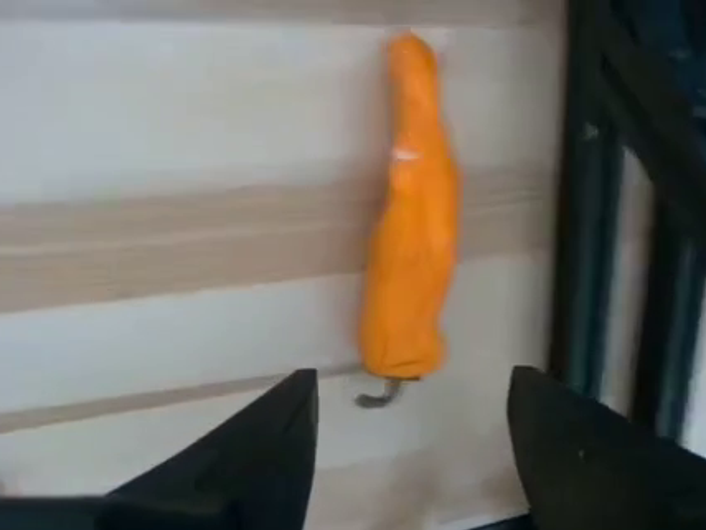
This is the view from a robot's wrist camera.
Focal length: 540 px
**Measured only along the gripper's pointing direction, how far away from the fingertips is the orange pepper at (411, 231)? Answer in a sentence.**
Along the gripper's pointing direction, the orange pepper at (411, 231) lies ahead of the fingertips by 9.5 cm.

